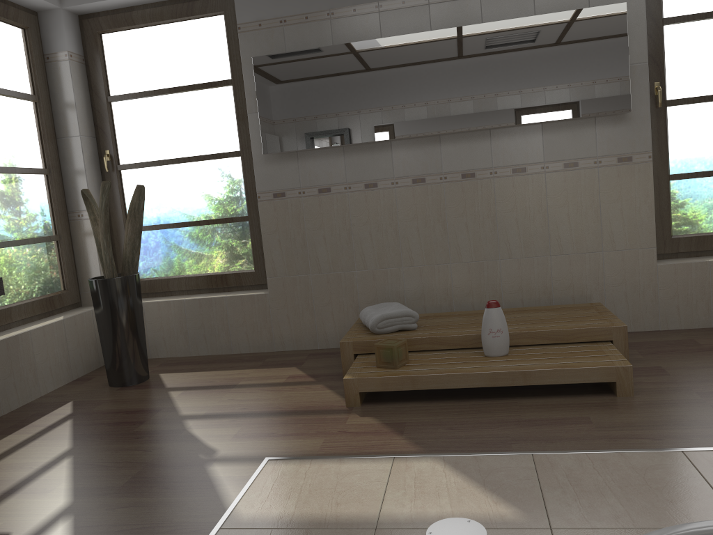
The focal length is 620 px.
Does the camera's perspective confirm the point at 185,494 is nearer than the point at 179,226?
Yes

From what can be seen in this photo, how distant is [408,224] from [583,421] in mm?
1780

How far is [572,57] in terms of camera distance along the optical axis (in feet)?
11.6

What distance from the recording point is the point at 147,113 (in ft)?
14.1

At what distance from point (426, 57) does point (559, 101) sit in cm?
82

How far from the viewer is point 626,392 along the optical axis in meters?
2.68

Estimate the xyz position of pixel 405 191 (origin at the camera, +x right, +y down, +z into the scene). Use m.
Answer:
(0.31, -0.48, 3.87)

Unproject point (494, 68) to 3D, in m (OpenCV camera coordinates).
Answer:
(0.80, -1.16, 3.61)

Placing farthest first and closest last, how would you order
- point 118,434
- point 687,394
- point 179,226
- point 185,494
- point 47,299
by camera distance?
point 179,226 → point 47,299 → point 118,434 → point 687,394 → point 185,494

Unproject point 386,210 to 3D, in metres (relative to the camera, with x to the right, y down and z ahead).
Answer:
(0.19, -0.36, 3.90)

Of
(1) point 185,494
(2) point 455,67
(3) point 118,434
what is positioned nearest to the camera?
(1) point 185,494

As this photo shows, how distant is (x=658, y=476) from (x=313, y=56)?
2.93m

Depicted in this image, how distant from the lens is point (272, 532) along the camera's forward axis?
1863 mm

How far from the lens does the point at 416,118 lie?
3720 mm

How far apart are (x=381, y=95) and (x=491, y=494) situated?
2516mm

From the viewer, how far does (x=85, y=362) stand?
407cm

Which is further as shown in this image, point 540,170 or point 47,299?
point 47,299

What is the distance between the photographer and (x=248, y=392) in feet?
10.8

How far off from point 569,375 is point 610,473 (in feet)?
2.40

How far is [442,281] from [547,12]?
1.70 m

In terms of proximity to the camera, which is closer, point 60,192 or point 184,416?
point 184,416

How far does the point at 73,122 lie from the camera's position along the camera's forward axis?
13.8ft

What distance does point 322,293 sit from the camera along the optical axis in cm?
405
